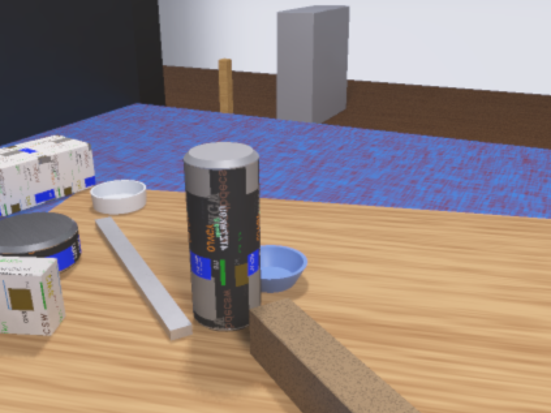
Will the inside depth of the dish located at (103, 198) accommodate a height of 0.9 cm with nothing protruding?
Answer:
yes
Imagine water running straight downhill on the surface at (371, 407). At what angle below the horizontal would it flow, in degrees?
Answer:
0
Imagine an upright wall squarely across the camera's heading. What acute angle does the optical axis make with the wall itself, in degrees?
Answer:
68
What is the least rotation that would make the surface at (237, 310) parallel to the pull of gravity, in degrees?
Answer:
0
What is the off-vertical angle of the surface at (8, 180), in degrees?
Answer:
0
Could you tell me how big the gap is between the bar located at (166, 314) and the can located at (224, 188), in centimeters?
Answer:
0.7
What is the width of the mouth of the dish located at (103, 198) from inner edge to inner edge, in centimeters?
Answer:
5.8
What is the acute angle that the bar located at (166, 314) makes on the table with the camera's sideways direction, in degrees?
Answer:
61
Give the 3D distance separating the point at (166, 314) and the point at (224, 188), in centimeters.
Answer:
11.9
